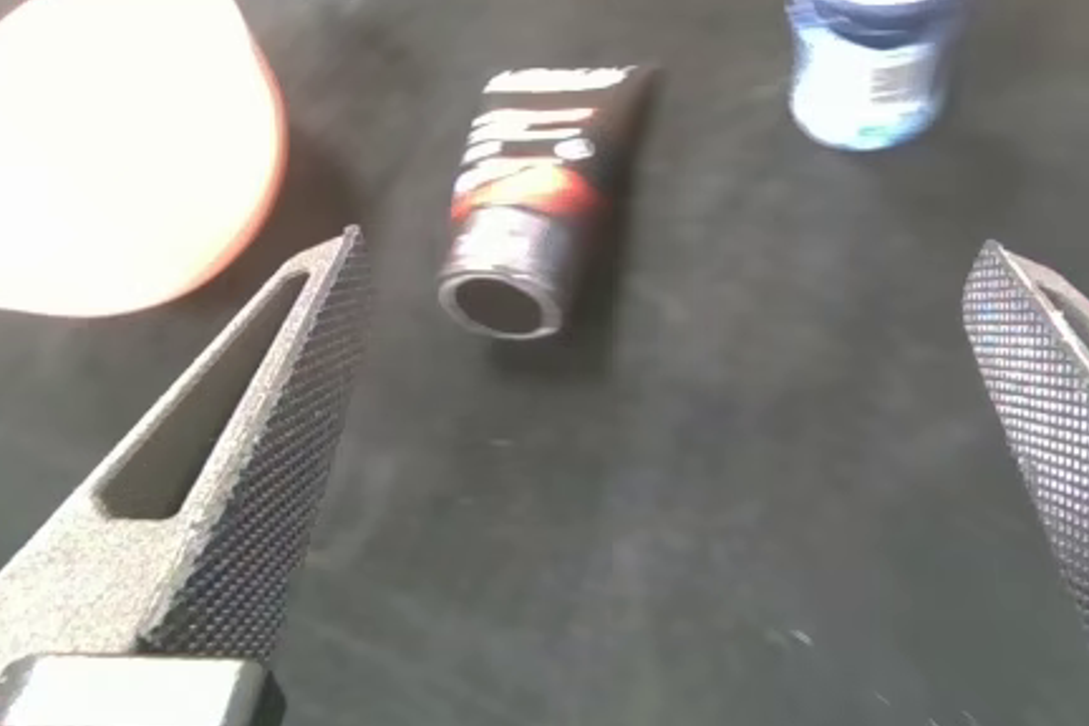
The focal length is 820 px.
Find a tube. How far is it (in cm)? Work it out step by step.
Location: (558, 117)
Endpoints: (459, 167), (605, 213)
Size in pixels = sqrt((605 - 459)^2 + (213 - 167)^2) = 153 px
Physical size ≈ 5.8 cm
Distance = focal length * physical size / size in pixels = 820 * 5.8 / 153 = 31.1 cm
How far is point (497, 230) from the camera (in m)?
0.29
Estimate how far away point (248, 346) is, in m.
0.10
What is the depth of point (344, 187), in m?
0.36
